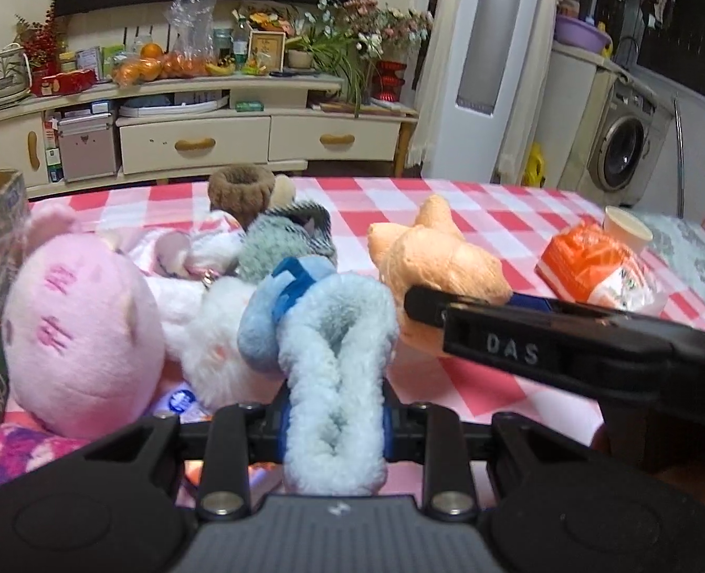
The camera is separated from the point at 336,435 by 10.0 cm.
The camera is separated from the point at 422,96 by 133.9 cm.
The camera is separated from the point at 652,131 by 149.5 cm.
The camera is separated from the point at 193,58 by 99.6 cm.
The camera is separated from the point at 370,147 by 139.4 cm.
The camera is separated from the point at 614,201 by 166.6 cm.
